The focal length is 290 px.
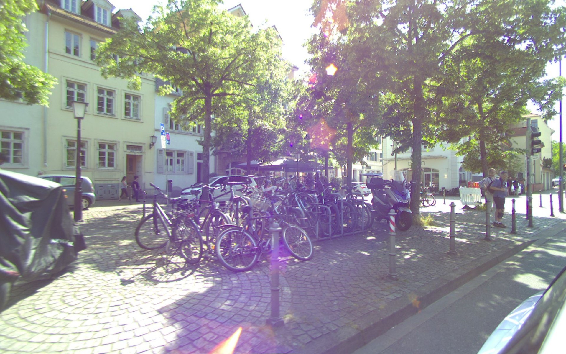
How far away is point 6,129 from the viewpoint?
15633 mm

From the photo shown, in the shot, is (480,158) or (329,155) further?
(329,155)

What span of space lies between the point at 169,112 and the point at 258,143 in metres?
7.31

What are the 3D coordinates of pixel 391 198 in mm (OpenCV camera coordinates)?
(2882, 609, 7511)

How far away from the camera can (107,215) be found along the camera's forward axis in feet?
35.0

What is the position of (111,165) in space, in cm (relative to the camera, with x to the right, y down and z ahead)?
(-1147, -56, 1997)

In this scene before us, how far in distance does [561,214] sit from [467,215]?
3.93 metres

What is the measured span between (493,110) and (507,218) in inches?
192

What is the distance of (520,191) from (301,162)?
23330 mm

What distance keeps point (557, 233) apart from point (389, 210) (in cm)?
445

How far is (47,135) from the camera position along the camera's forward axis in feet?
55.7

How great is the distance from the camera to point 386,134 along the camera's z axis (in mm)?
9392

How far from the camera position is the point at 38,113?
16700mm

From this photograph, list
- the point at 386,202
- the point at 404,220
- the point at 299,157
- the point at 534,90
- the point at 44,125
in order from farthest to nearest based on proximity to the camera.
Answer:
the point at 299,157 → the point at 44,125 → the point at 534,90 → the point at 386,202 → the point at 404,220

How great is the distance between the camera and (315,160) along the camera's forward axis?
28.5m

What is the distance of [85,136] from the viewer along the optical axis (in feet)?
60.5

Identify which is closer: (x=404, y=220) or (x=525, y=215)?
(x=404, y=220)

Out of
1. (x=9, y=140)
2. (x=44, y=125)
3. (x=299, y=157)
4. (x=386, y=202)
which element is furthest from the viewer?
(x=299, y=157)

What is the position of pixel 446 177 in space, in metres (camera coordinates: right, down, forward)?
(18.47, 0.41, 32.38)

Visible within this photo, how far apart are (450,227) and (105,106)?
68.1 feet

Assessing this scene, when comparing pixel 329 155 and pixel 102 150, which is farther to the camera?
pixel 329 155

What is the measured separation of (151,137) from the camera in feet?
69.1

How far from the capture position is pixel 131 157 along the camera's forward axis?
2155cm
